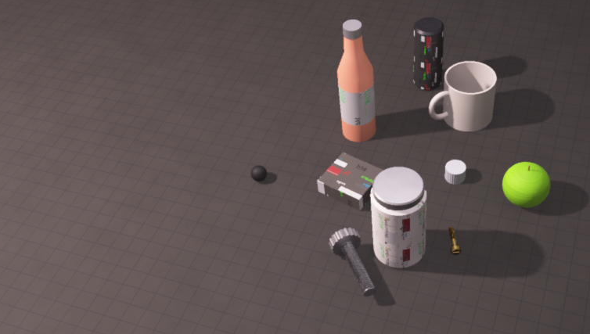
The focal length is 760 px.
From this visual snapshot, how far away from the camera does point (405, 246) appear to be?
1.102m

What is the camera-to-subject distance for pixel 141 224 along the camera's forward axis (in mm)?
1267

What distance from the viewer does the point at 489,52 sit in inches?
57.95

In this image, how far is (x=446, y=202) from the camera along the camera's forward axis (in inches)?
48.28

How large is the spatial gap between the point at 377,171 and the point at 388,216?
201 millimetres

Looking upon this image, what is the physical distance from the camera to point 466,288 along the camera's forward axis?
1110 millimetres

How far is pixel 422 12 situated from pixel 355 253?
66.0cm

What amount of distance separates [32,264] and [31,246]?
3.9cm

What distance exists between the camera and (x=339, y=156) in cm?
128.4

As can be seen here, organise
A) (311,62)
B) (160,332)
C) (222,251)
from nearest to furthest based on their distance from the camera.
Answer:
(160,332) < (222,251) < (311,62)

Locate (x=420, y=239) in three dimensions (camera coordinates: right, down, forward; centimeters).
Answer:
(18.5, 10.7, 111.1)

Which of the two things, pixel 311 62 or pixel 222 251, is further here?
pixel 311 62

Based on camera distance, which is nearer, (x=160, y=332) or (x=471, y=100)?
(x=160, y=332)

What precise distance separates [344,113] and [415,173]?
0.268 meters

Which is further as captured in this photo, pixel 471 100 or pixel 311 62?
pixel 311 62

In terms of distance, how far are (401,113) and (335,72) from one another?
7.00 inches

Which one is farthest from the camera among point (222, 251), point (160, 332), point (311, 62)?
point (311, 62)

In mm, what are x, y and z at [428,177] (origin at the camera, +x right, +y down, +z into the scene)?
(224, 17, 1268)

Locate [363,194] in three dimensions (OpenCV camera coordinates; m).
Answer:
(0.111, 0.044, 1.221)

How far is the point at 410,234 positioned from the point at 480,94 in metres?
0.321

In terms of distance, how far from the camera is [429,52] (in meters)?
1.346

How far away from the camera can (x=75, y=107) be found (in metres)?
1.495

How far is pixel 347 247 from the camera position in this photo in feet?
3.761
